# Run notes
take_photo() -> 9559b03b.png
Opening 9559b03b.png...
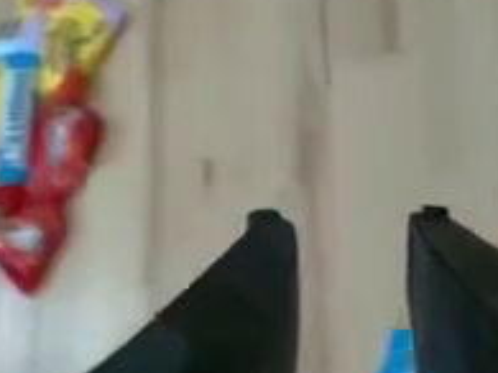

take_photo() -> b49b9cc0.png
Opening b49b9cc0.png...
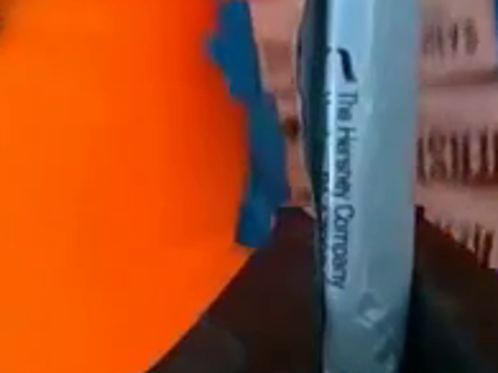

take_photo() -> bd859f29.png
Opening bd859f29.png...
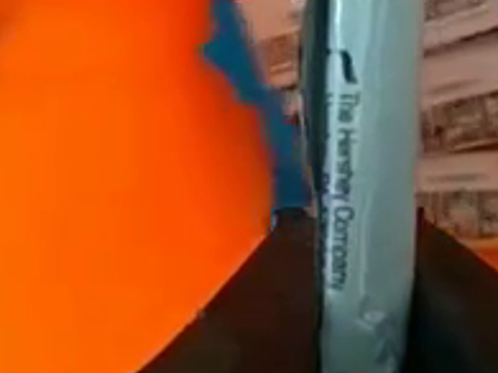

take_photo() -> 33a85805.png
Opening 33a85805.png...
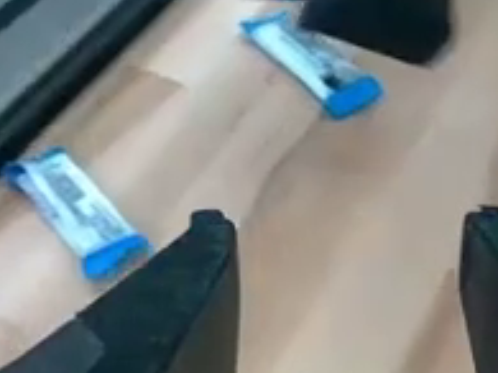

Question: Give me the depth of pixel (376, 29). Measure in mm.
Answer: 313

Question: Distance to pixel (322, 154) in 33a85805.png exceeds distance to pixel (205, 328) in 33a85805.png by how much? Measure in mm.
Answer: 345

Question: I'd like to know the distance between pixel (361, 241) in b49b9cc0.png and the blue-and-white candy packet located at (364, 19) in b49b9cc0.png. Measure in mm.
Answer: 21

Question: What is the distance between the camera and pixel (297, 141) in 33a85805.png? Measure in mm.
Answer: 433

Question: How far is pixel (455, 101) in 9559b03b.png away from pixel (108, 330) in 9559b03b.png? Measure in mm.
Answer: 249

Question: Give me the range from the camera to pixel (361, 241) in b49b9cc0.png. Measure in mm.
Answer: 78

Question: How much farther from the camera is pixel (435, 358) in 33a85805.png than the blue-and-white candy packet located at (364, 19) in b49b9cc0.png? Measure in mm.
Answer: 275

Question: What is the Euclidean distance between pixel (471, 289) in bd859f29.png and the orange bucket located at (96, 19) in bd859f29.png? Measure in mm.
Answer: 150

